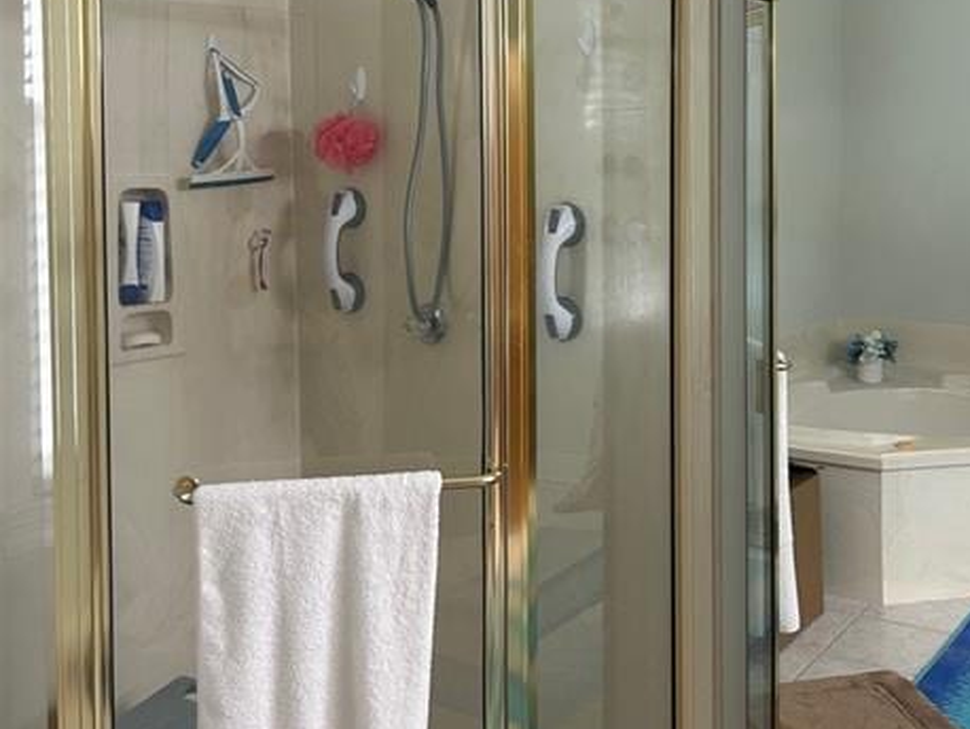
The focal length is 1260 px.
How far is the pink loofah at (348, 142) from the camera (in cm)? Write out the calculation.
Opposite edges: (313, 141), (384, 141)
Real span ≈ 10.2 cm
Span in pixels = 384 − 313 = 71 px
Depth = focal length × real span ÷ span in pixels = 1260 × 10.2 ÷ 71 = 181.0 cm
